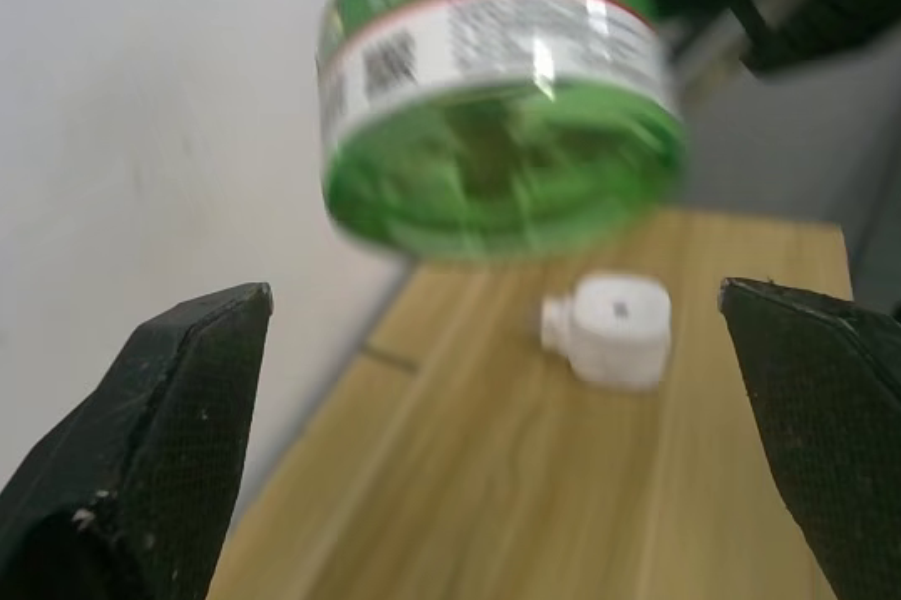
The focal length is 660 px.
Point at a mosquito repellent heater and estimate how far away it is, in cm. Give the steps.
Pixel: (612, 331)
Opposite edges: (538, 321), (671, 337)
Span in the image = √((671 − 538)² + (337 − 321)²) = 134 px
True span ≈ 7.5 cm
Distance = focal length × true span / span in the image = 660 × 7.5 / 134 = 36.9 cm
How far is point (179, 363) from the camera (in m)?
0.070
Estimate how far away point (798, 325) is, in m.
0.082
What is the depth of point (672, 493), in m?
0.316
